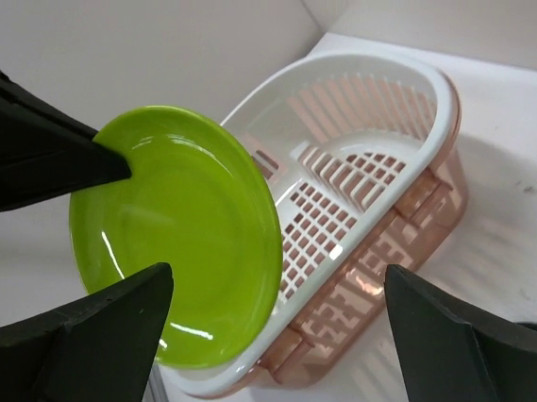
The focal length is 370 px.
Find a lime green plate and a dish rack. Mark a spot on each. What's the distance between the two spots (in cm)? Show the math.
Lime green plate: at (193, 209), depth: about 21.2 cm
Dish rack: at (349, 134), depth: about 57.3 cm
Difference across the image: about 19.5 cm
Depth difference = 57.3 - 21.2 = 36.1 cm
Distance = sqrt(difference across the image^2 + depth difference^2) = sqrt(19.5^2 + 36.1^2) = 41.0 cm
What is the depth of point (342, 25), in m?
0.735
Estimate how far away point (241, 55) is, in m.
0.769
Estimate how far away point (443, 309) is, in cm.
9.4
